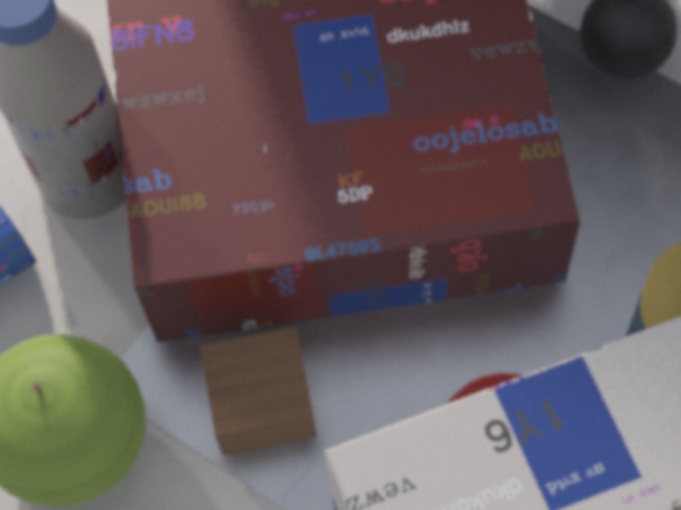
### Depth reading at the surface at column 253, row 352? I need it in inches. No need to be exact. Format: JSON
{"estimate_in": 25}

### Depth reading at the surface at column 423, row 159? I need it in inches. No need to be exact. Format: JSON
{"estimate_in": 25}

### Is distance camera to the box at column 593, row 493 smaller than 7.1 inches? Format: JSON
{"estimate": false}

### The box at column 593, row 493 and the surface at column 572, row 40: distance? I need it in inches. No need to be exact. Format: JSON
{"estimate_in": 15}

